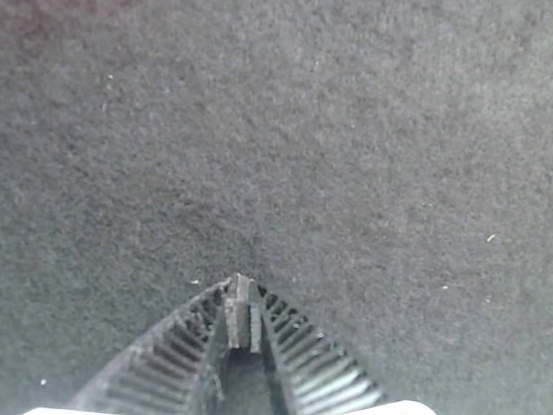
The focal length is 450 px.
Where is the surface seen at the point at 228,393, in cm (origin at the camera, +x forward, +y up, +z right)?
(12.7, -5.3, -1.4)

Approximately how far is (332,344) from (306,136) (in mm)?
56

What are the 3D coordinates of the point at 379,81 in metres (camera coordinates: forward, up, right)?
(0.128, 0.035, 0.029)

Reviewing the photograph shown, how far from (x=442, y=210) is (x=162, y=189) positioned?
0.08m

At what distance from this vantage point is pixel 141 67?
12.2 cm

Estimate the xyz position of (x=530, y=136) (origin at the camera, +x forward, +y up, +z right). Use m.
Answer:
(0.131, 0.020, 0.073)

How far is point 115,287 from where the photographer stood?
12.3 centimetres

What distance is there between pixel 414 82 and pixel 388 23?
0.060 feet

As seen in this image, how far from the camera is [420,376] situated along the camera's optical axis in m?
0.13

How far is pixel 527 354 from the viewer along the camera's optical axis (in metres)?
0.13

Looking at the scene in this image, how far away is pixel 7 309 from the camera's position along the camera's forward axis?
12.0cm

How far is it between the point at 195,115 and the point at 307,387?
0.246 feet

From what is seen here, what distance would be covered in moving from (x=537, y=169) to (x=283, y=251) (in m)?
0.08

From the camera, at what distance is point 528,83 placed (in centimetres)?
13.1

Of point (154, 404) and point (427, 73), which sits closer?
point (154, 404)

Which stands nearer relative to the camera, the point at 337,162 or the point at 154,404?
the point at 154,404

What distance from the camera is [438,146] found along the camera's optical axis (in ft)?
0.42

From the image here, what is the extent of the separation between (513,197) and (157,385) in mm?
108

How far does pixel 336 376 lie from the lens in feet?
0.31

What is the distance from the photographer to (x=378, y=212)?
4.99 inches
